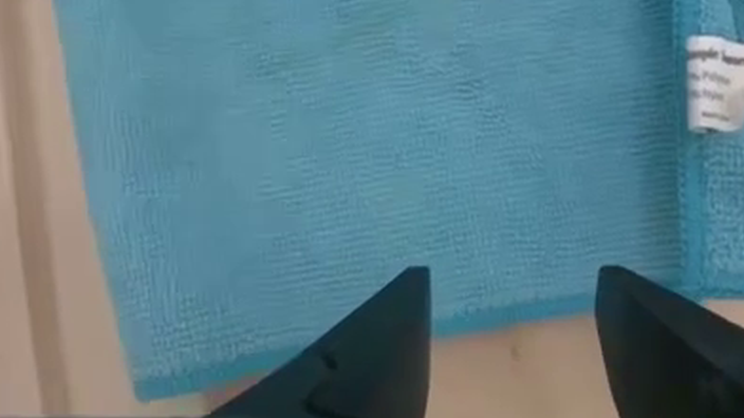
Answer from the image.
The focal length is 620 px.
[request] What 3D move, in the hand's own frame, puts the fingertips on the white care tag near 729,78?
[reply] Right: 2.2 in, up: 1.0 in, forward: 2.1 in.
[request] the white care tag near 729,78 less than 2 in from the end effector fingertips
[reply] Nope.
